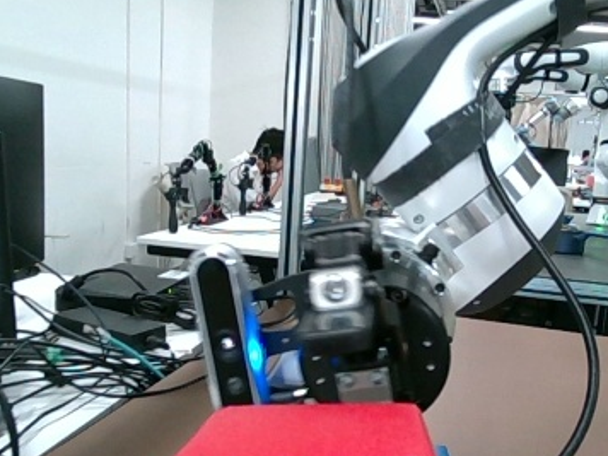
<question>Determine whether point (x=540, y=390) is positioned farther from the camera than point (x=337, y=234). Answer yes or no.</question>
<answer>yes</answer>
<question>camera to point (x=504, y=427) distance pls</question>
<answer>84.1 centimetres</answer>
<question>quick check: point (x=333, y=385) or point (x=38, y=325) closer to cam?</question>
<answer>point (x=333, y=385)</answer>
